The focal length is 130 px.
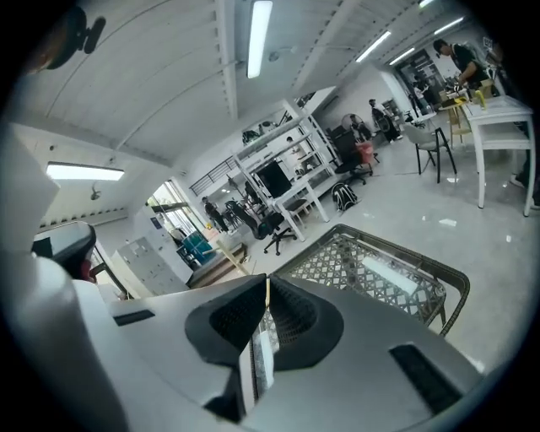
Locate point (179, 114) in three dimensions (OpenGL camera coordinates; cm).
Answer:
(-154.7, 168.7, -155.2)

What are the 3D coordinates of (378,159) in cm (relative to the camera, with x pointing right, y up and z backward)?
(280.3, 139.0, -256.3)

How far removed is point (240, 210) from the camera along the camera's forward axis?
2086 millimetres

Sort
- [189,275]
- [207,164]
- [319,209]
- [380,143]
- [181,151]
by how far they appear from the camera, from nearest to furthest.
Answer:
[319,209], [181,151], [189,275], [380,143], [207,164]

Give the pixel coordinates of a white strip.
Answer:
(385, 274)

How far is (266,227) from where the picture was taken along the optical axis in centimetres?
207.8

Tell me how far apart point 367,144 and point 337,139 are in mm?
772

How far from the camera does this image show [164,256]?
2.597 m

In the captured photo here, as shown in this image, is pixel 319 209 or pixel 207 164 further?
pixel 207 164

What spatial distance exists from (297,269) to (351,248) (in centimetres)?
26.9

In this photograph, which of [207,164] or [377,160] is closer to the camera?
[377,160]

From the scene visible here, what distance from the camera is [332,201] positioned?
95.39 inches

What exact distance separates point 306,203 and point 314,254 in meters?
1.681

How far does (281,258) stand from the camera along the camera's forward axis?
6.175 ft

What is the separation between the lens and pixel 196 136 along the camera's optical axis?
96.21 inches

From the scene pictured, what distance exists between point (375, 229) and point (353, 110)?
5434 millimetres

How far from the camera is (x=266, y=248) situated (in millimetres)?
2302

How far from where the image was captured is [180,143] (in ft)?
7.370
